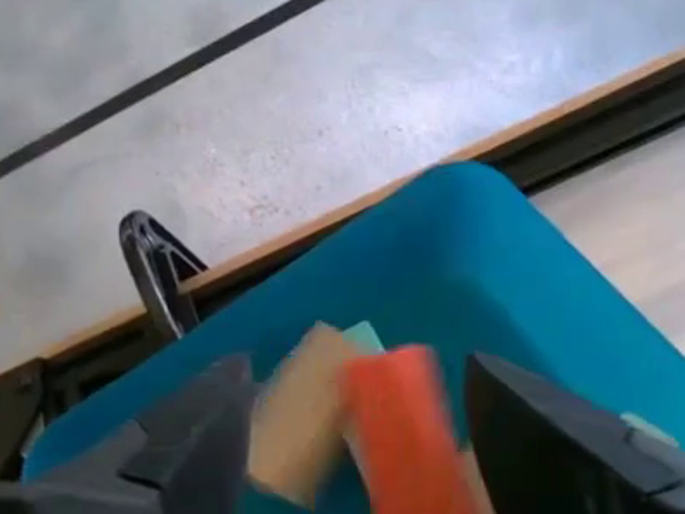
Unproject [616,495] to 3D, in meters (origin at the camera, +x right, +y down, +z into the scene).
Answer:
(0.030, 0.027, 0.064)

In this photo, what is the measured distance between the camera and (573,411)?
8.0cm

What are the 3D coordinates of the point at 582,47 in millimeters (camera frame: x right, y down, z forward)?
(520, -457, 1296)

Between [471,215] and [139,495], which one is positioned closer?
[139,495]

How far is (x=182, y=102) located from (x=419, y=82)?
0.632 meters

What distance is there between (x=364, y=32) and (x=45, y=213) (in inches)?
38.04

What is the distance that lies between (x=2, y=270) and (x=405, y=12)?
1.237 m

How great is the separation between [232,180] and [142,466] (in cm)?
132.7

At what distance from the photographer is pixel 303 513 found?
0.211m

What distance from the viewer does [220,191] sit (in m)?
1.343

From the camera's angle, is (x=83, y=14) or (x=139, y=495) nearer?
(x=139, y=495)

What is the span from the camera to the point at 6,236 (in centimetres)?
144.7

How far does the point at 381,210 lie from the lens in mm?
186

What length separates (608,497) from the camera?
0.065 meters

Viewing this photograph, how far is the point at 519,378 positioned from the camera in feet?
0.308

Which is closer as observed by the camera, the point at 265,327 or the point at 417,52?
the point at 265,327

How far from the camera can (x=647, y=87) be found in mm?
243

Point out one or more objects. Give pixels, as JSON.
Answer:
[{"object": "red block", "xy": [407, 449]}]
